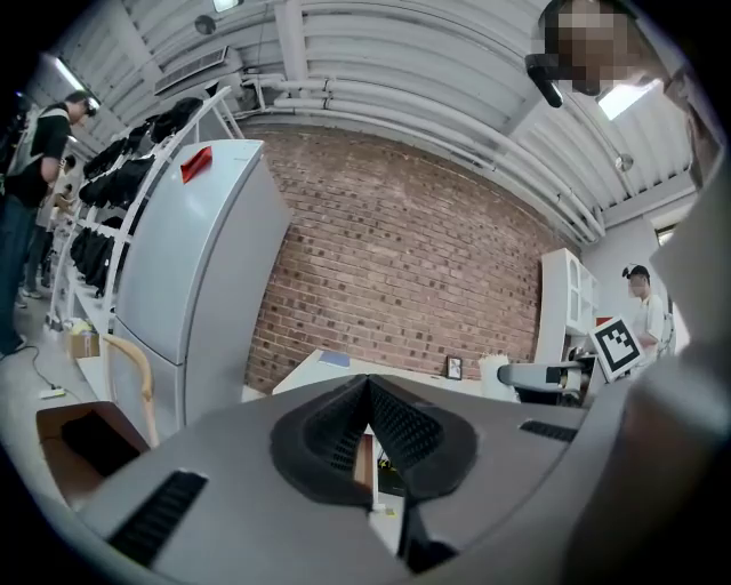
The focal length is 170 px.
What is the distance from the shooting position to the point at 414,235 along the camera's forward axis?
112.6 cm

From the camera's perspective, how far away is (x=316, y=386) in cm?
9.0

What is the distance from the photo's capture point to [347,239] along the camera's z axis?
1082 mm

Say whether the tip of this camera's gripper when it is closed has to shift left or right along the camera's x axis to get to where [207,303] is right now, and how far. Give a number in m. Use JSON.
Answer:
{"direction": "left", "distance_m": 0.576}

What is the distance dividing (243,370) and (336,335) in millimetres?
605

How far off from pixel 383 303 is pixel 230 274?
2.672ft

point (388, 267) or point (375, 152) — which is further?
point (375, 152)

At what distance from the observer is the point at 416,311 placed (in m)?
1.07

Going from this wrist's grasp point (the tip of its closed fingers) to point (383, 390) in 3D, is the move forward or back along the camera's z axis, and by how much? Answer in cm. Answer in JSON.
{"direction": "back", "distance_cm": 1.9}

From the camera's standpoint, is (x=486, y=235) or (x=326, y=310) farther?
(x=486, y=235)

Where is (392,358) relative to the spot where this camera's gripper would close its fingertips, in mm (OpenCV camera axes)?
(160, 351, 914)

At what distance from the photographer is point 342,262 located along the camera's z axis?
3.486 ft

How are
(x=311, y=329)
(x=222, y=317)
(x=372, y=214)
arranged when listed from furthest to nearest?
1. (x=372, y=214)
2. (x=311, y=329)
3. (x=222, y=317)

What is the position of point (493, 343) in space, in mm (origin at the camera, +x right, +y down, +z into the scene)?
(965, 379, 1096)

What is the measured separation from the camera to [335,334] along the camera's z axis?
1.01 m

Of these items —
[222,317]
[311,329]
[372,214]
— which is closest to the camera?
[222,317]

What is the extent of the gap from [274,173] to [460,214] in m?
1.49

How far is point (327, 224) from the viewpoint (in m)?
1.08

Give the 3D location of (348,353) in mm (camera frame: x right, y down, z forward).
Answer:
(-98, 366, 1005)

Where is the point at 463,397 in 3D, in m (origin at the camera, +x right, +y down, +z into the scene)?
(0.050, 0.054, 0.074)

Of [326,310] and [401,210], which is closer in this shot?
[326,310]

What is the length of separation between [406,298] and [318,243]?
2.166 ft

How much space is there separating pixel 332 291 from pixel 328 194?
0.69 metres

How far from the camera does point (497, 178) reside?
123.4 cm

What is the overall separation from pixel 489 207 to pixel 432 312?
1102 mm

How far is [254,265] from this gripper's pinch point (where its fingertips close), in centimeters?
86.7

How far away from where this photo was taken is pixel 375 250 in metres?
1.09
